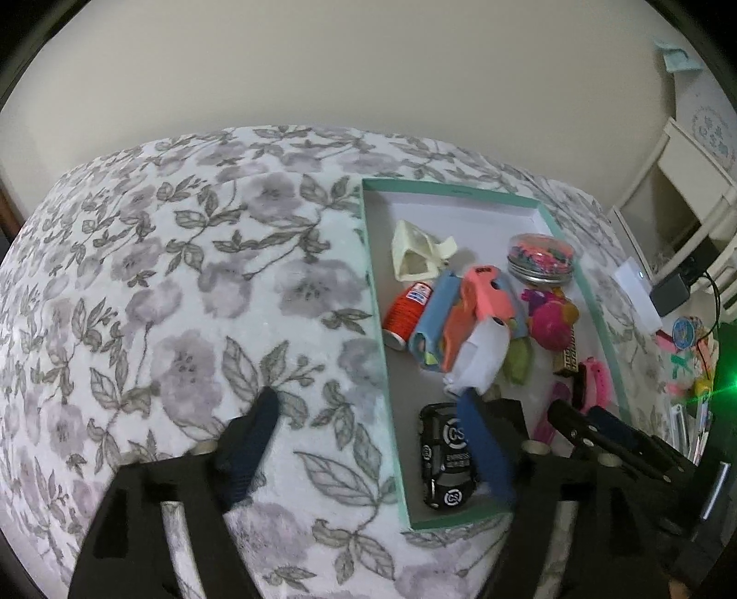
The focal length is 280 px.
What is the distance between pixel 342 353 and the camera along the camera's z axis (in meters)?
0.203

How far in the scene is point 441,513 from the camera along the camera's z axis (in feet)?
0.483

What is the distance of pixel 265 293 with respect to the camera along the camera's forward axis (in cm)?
21.9

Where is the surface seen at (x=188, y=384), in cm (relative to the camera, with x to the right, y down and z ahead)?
(-13.3, 5.0, 17.7)

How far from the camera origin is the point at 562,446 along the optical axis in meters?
0.179

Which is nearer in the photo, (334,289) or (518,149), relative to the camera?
(334,289)

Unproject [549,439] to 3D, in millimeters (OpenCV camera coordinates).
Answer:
(144, 96, 174)

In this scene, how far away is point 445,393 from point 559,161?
0.484 m

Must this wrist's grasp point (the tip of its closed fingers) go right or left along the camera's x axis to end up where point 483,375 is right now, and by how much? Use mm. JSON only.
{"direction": "right", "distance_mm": 71}

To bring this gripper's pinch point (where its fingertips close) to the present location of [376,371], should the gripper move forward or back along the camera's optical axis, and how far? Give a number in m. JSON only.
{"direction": "forward", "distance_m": 0.069}

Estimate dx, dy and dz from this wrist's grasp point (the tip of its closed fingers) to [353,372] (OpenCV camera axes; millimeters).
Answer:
(-10, 5, 67)

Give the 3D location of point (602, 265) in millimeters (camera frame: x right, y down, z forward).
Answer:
(337, -73, 296)

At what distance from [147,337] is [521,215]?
42.3 centimetres

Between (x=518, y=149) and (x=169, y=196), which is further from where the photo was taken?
(x=518, y=149)

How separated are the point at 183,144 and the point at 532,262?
1.716 feet

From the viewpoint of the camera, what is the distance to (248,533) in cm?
13.4

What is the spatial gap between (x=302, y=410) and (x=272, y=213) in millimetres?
193

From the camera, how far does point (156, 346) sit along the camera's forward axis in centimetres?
18.5

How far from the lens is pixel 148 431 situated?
153 millimetres

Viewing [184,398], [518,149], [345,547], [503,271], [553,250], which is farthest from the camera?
[518,149]

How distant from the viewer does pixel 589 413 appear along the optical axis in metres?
0.167

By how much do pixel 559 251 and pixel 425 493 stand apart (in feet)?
0.746

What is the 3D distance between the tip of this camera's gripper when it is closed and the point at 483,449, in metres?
0.062

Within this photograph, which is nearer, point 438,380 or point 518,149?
point 438,380

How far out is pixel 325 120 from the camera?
0.368 metres

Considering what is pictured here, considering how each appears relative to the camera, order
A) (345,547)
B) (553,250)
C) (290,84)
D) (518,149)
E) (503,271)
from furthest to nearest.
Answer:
(518,149)
(290,84)
(503,271)
(553,250)
(345,547)

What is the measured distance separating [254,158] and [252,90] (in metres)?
0.156
